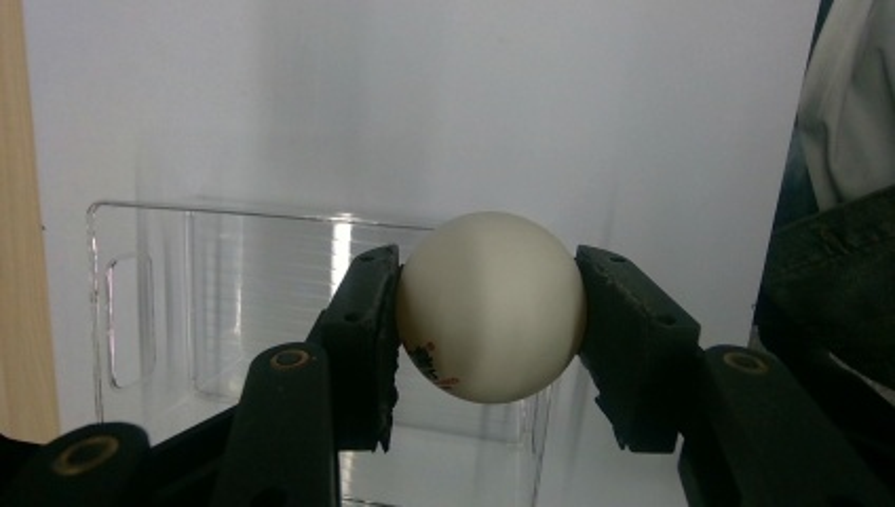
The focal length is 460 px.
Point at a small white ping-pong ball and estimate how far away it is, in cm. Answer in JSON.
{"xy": [488, 311], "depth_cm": 7.4}
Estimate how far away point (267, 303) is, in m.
0.332
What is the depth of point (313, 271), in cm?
32.2
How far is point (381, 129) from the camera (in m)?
0.297
